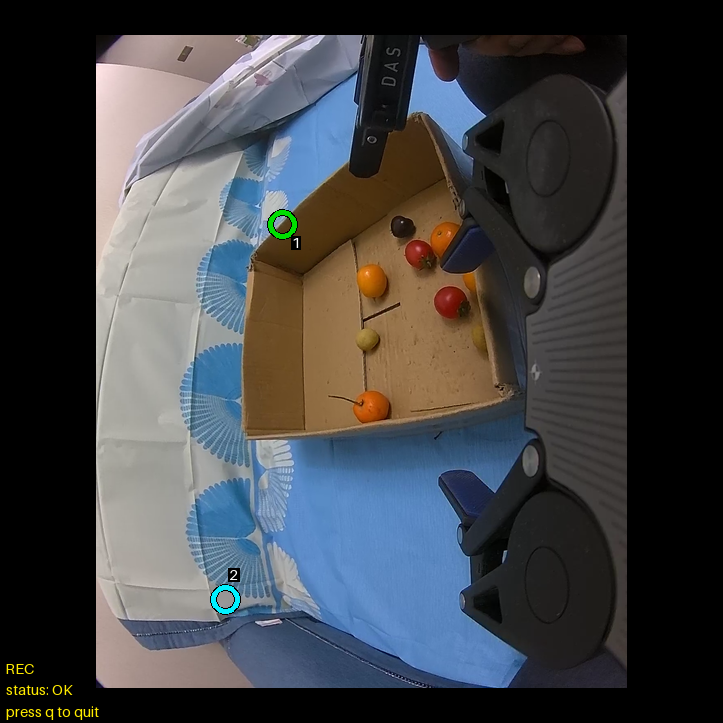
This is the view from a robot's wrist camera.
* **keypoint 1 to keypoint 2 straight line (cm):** 69.2
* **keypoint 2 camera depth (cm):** 43.3
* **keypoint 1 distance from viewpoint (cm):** 37.6
